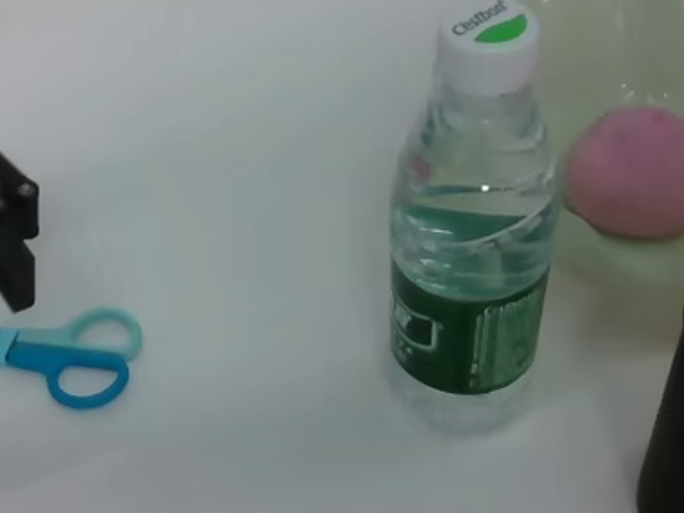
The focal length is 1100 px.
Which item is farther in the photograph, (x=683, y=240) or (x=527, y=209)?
(x=683, y=240)

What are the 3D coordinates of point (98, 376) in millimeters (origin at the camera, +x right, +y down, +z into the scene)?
(-106, 52, 479)

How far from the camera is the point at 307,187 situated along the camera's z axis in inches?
22.25

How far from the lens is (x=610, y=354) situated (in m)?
0.483

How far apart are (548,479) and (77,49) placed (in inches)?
15.24

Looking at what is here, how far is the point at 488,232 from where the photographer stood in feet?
1.214

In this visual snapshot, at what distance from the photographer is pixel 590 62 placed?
593 mm

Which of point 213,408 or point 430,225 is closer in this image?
point 430,225

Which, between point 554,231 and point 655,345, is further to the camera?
point 655,345

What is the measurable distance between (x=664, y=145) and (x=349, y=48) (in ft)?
0.713

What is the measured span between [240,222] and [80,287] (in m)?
0.085

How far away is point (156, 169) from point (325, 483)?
21.5 centimetres

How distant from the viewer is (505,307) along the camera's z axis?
0.401 meters

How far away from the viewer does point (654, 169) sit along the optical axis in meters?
0.502

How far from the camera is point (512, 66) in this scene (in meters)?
0.325

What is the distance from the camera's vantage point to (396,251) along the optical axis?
0.398m

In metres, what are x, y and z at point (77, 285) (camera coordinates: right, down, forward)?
(-0.126, 0.014, 0.518)

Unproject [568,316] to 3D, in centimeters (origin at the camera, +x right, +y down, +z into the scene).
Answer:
(10.2, 2.7, 49.9)

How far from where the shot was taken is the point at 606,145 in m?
0.510

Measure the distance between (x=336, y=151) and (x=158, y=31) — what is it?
0.520 feet

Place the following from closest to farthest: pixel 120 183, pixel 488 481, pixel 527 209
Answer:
pixel 527 209 → pixel 488 481 → pixel 120 183

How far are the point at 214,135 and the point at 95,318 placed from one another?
5.53 inches

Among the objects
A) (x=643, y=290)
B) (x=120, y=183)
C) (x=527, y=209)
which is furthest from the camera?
(x=120, y=183)
